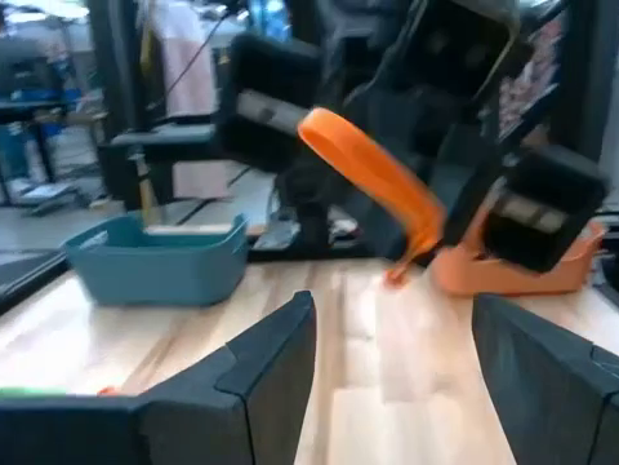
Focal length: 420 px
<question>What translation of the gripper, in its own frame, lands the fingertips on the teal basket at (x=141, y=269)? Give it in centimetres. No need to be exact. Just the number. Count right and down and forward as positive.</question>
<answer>[-26, 14, 34]</answer>
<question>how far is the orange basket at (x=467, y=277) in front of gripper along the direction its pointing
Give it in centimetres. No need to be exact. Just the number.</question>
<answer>35</answer>
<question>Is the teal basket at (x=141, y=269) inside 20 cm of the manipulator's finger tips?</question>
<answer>No</answer>
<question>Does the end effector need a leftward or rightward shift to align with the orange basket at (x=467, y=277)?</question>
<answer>right</answer>
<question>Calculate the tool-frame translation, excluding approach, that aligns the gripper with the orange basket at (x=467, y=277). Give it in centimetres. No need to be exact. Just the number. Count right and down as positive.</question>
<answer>[12, 16]</answer>
